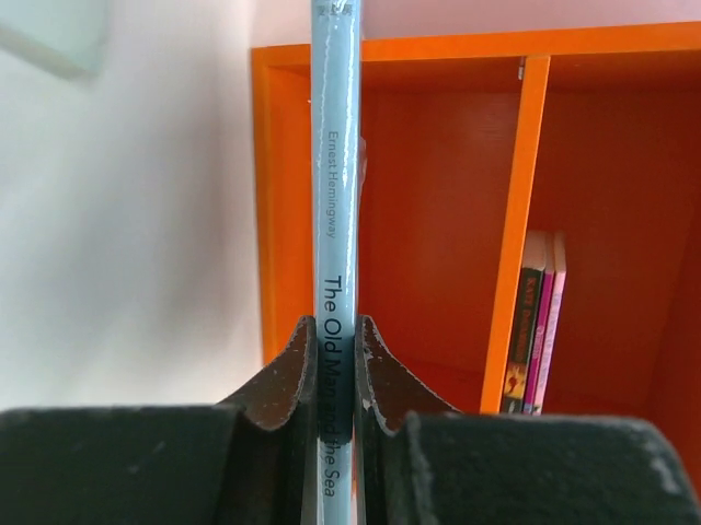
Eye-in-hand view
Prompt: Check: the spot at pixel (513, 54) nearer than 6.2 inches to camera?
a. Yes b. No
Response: b.

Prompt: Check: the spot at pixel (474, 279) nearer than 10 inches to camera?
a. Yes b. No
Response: b.

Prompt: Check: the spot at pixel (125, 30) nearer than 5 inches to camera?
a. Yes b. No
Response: b.

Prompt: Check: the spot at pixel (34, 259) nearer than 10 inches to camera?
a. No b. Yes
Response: b.

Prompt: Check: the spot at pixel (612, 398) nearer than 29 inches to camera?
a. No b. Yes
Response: b.

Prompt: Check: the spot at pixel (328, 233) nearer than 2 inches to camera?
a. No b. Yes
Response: a.

